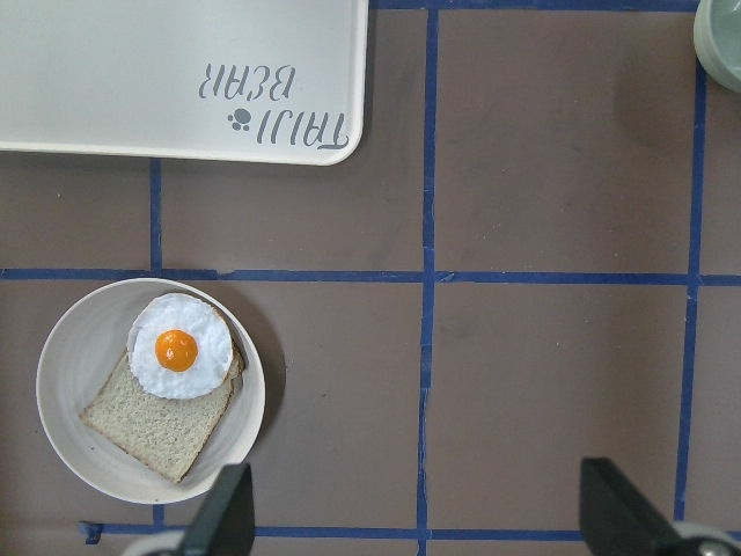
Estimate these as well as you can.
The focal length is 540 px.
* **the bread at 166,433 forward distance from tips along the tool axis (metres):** 0.30
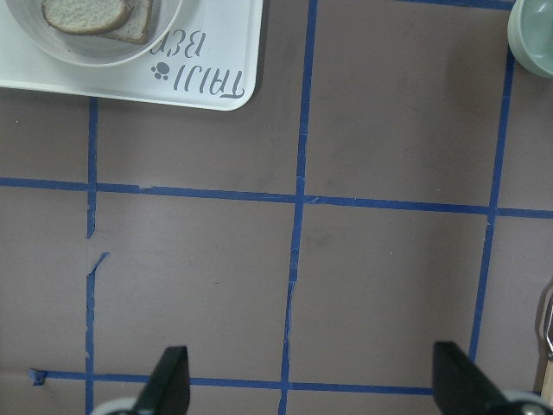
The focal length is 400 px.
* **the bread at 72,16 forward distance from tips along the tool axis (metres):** 0.28
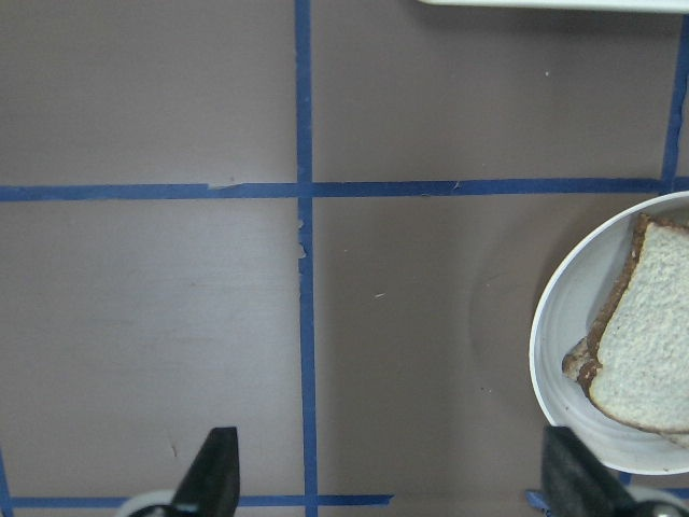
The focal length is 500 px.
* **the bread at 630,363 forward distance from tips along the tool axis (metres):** 0.16
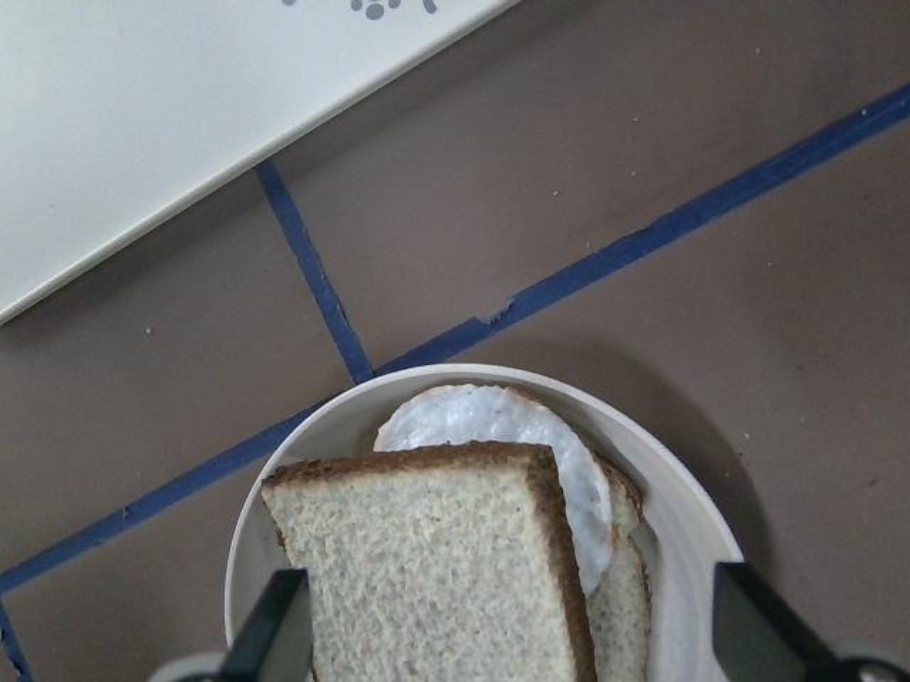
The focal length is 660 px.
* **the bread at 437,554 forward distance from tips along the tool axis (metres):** 0.06
